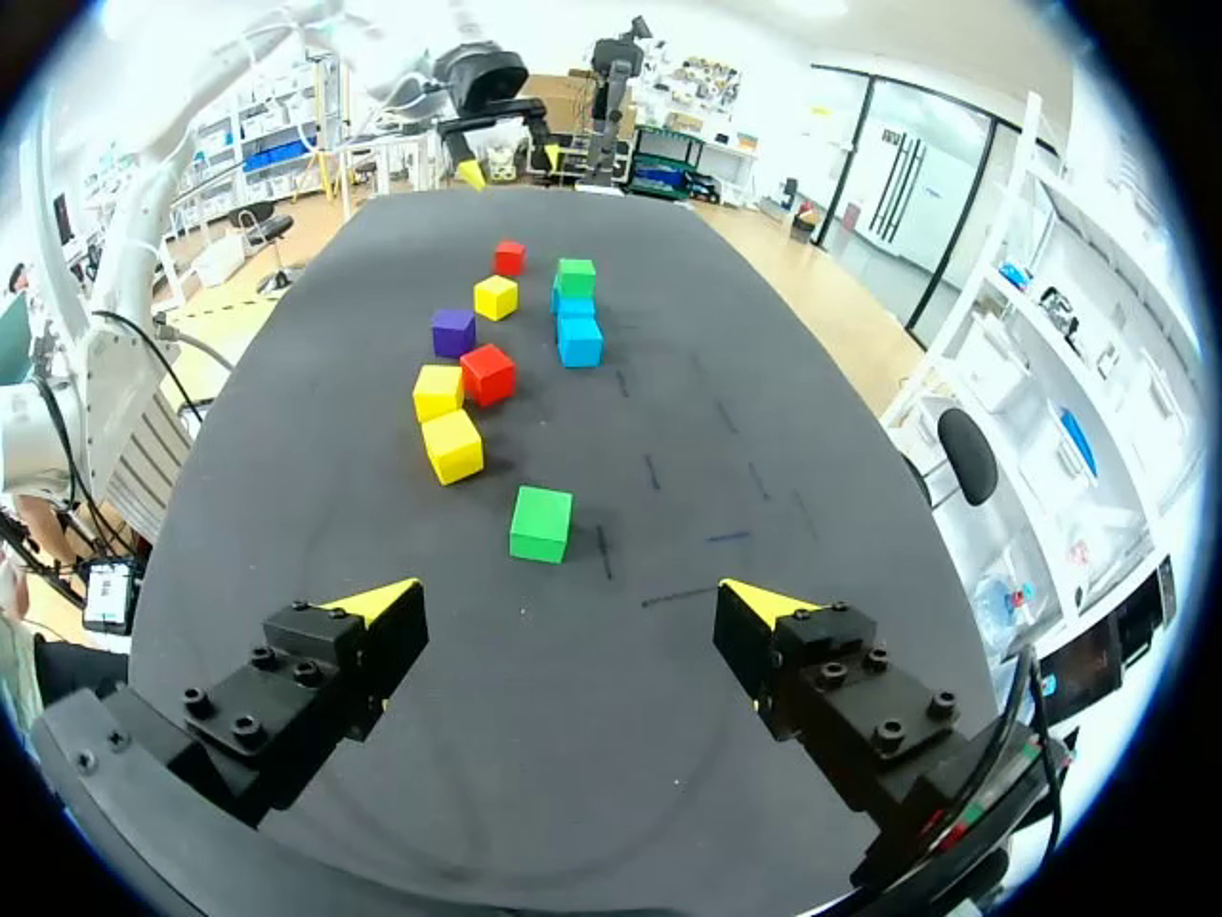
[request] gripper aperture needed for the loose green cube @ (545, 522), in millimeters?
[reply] 30 mm
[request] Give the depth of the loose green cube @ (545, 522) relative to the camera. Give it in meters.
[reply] 0.207 m
